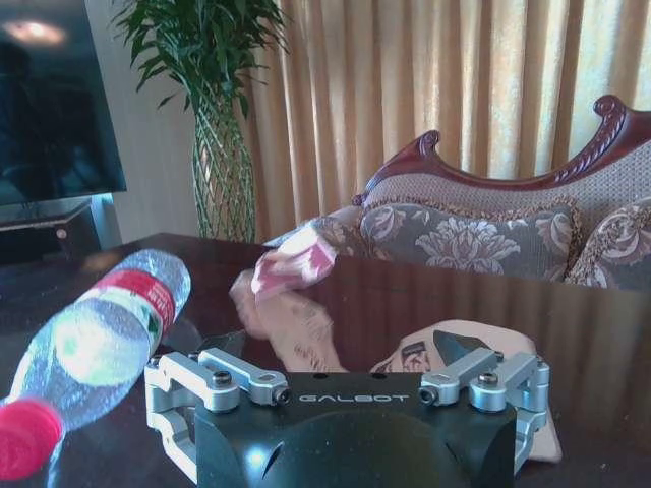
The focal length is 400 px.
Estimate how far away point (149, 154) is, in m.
2.525
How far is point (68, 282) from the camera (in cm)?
47.3
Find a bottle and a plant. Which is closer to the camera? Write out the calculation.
Bottle: pixel (82, 363), depth: about 21.0 cm
Plant: pixel (199, 43), depth: about 169.4 cm
Depths: 21.0 < 169.4
Closer: bottle
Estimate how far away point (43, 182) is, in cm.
196.4
